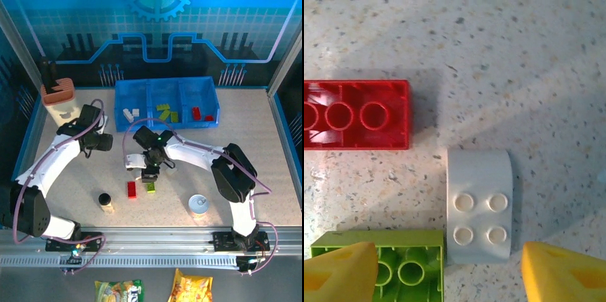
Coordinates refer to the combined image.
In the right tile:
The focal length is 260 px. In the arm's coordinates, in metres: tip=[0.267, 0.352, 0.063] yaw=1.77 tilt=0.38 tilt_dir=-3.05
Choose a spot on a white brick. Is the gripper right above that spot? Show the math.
White brick: at (479, 206)
Where the gripper would land: (445, 226)
Gap right in the picture ≈ 0.016 m
Gap up in the picture ≈ 0.009 m
Picture right, in the arm's axes = (cos(yaw), sin(yaw)) = (cos(1.77), sin(1.77)) = (-0.198, 0.980)
Picture up, in the arm's axes = (-sin(yaw), cos(yaw)) = (-0.980, -0.198)
Move = gap right × picture right + gap up × picture up = 0.016 × (-0.198, 0.980) + 0.009 × (-0.980, -0.198) = (-0.012, 0.014) m
Goal = tip + move = (0.267, 0.352) + (-0.012, 0.014) = (0.255, 0.366) m
Length of the move = √((-0.012)² + 0.014²) = 0.018 m
Lined up (within 0.02 m)? 0.018 < 0.02, so yes
